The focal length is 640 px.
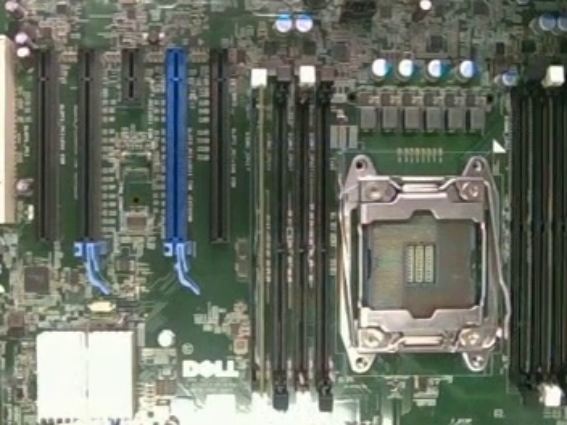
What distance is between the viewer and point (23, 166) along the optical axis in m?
0.297

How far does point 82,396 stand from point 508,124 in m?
0.241

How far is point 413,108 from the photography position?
0.305 metres

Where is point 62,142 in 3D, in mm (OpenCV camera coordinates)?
(-106, -33, 298)

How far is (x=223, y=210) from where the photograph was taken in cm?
30.1

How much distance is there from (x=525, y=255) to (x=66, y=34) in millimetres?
245

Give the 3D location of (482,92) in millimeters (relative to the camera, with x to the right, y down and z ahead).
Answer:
(96, -58, 312)

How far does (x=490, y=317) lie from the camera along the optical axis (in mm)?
308

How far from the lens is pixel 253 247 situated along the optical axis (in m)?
0.302

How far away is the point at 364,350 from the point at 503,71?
0.491 ft

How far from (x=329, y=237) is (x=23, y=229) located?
14.6cm

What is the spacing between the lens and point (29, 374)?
296 millimetres

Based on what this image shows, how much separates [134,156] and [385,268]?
131mm

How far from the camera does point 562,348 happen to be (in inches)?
12.21

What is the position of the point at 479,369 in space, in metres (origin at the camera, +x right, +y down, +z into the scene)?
(0.095, 0.076, 0.310)

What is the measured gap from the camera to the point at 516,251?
311 mm

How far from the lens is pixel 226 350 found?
30.2 centimetres

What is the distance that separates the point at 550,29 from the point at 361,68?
92mm
